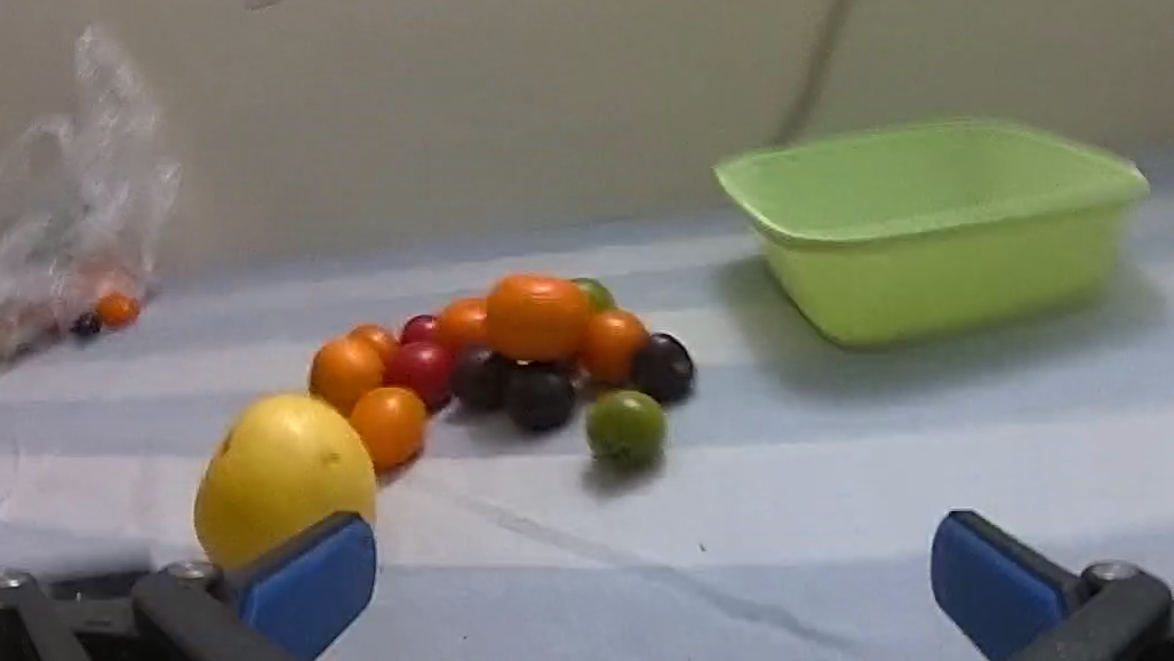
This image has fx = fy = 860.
The large yellow fruit at (285, 478) is where the small green fruit at (625, 427) has to end up. Which way does it move, left or right?
=> left
If the robot picked up the large yellow fruit at (285, 478), which horizontal direction would it need to carry it to reach the green plastic basin at (945, 230)?
=> right
To be placed on the green plastic basin at (945, 230), does the small green fruit at (625, 427) have to go down or up in the frame?
=> up
